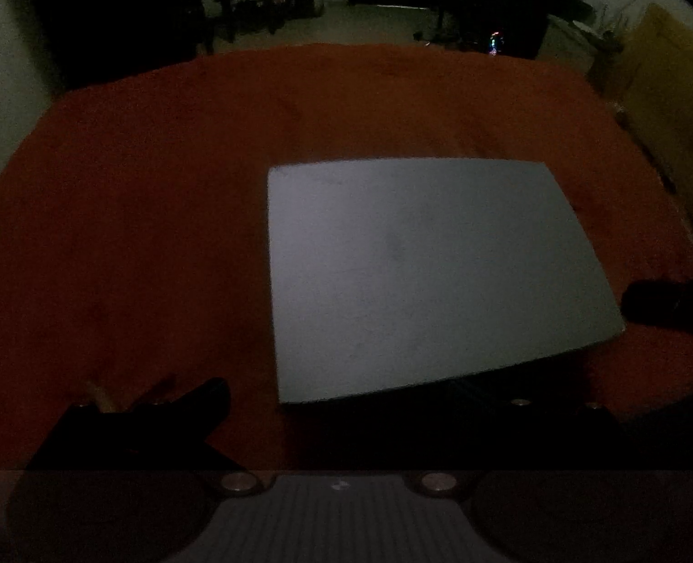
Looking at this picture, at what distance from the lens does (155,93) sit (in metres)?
0.723

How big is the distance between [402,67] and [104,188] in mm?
766

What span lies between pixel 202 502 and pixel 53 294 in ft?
2.012

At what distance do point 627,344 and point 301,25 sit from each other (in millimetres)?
2908

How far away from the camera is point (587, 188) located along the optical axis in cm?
56.5

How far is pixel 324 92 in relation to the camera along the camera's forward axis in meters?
0.687

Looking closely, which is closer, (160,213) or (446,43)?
(160,213)

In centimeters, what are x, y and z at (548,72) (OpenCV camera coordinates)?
(67.4, -71.4, 82.9)

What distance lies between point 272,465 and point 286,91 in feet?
2.415

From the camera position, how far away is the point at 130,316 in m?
0.418

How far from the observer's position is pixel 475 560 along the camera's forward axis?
35 mm

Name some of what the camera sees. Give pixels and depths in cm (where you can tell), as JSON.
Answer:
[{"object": "flat sheet", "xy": [434, 277]}, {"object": "cloth-covered table", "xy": [138, 213], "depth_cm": 50.4}]

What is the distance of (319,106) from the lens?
2.147 feet

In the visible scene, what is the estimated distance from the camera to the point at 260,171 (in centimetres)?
55.0

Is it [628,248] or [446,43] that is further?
[446,43]

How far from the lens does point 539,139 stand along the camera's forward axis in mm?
634

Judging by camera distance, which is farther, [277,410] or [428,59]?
[428,59]

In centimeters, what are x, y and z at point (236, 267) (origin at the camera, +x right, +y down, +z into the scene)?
(-15.3, -2.1, 45.8)
